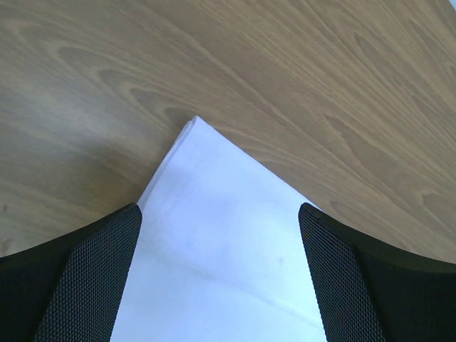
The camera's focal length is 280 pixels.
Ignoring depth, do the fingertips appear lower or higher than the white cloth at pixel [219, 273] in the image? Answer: Higher
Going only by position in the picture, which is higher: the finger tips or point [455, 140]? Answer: Point [455, 140]
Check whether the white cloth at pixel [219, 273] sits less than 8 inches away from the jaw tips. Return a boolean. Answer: True
